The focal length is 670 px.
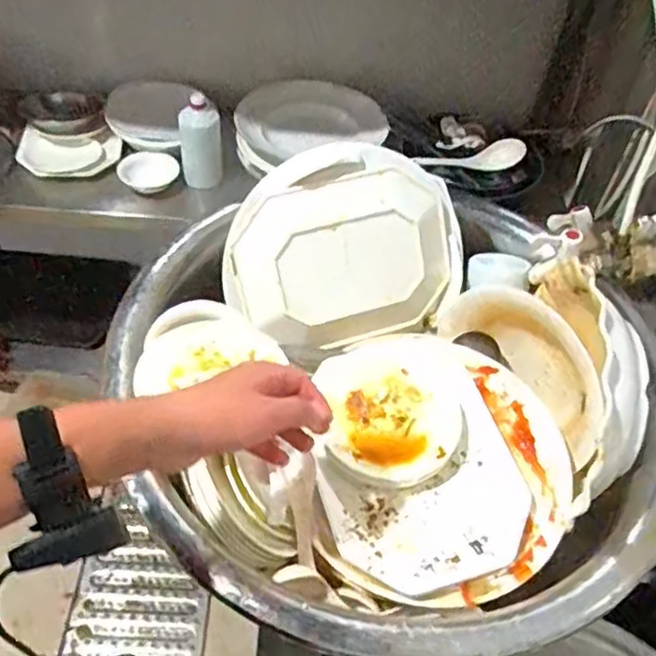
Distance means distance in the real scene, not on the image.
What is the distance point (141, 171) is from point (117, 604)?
0.929 meters

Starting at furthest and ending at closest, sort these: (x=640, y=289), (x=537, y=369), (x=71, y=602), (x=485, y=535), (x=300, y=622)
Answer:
(x=71, y=602), (x=640, y=289), (x=537, y=369), (x=485, y=535), (x=300, y=622)

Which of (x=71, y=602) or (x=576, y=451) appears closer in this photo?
(x=576, y=451)

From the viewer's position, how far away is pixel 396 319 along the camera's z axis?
819mm

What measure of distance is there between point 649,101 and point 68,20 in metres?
1.016

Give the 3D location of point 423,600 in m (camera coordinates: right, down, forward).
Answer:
(0.086, 0.245, 0.603)

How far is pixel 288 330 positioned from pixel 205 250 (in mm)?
137

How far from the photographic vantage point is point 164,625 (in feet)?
4.693

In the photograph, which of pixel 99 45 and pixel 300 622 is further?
pixel 99 45

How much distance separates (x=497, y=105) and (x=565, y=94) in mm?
138

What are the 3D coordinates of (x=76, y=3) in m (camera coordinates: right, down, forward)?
(-0.448, -0.578, 1.194)

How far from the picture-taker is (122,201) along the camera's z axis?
133.6 centimetres

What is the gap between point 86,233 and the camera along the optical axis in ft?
4.584

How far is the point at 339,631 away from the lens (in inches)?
20.35

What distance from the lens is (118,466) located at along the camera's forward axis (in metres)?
0.448

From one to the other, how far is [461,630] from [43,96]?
1.350 meters

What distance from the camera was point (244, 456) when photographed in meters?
0.653

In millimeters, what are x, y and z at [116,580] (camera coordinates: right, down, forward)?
(-468, 560, 1488)

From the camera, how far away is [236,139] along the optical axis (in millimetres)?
1319

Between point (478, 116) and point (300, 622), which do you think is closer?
point (300, 622)

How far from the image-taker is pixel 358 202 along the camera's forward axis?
0.748 m

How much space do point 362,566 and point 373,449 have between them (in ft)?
0.385

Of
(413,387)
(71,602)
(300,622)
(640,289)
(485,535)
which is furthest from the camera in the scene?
(71,602)
